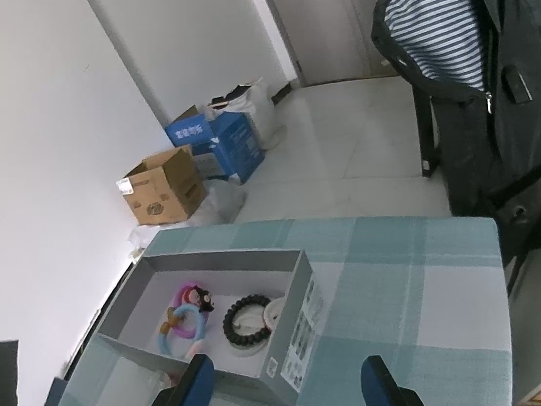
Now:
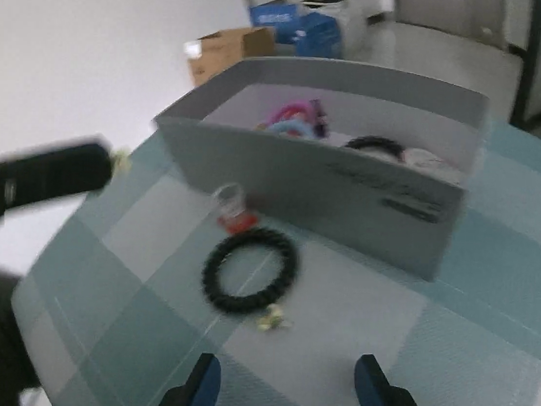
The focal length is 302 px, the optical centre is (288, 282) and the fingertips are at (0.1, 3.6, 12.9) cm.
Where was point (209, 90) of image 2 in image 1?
[122, 299]
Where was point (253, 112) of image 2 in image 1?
[164, 293]
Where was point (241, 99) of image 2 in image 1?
[152, 288]
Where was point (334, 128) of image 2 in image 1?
[221, 295]
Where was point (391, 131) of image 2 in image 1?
[258, 288]
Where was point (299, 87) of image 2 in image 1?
[187, 271]
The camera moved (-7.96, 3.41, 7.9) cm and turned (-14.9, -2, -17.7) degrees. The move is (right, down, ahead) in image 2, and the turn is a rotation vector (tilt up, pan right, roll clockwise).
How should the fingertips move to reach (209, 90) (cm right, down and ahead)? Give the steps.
Match in image 1: (122, 299)
Lens distortion: too large to triangulate
Depth ≈ 17.8 cm
Right of the camera ≈ -5.7 cm
Down from the camera ≈ -13.7 cm
Offset = (right, down, depth) − fingertips = (-5.7, -13.7, 17.8) − (0.1, 3.6, 12.9) = (-5.8, -17.3, 4.9) cm
Is that point where the fingertips would close? no
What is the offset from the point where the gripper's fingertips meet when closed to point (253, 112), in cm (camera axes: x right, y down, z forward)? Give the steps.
Match in image 1: (164, 293)
Lens distortion: too large to triangulate
Depth ≈ 22.3 cm
Right of the camera ≈ -3.0 cm
Down from the camera ≈ -14.2 cm
Offset = (right, down, depth) − fingertips = (-3.0, -14.2, 22.3) − (0.1, 3.6, 12.9) = (-3.1, -17.8, 9.4) cm
Is that point where the fingertips would close? no
